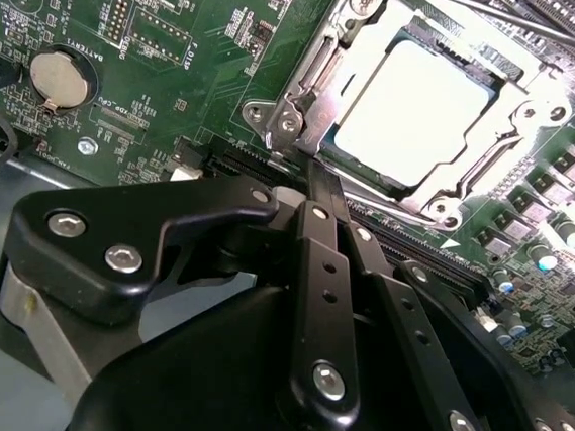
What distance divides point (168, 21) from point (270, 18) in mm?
34

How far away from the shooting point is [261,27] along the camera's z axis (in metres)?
0.132

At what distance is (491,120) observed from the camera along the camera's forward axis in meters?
0.139

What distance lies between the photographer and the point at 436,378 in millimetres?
73

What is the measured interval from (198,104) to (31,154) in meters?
0.075

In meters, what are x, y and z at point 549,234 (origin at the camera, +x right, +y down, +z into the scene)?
(0.113, 0.008, 0.172)

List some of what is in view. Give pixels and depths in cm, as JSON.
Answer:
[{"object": "cpu", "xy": [414, 112], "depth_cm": 13.7}]

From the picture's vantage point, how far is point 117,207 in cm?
8.1

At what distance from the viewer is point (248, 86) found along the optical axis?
14.3 centimetres

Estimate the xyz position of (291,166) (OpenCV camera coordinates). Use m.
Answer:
(0.002, -0.020, 0.159)

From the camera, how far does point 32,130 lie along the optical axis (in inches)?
6.20

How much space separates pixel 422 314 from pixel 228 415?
0.052 meters

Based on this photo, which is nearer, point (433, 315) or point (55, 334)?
point (55, 334)

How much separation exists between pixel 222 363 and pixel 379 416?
0.028 meters

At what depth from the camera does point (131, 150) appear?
0.525 ft

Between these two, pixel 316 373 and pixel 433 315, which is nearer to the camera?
pixel 316 373

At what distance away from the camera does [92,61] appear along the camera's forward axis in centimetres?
14.1

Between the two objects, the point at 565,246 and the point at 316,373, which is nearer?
the point at 316,373
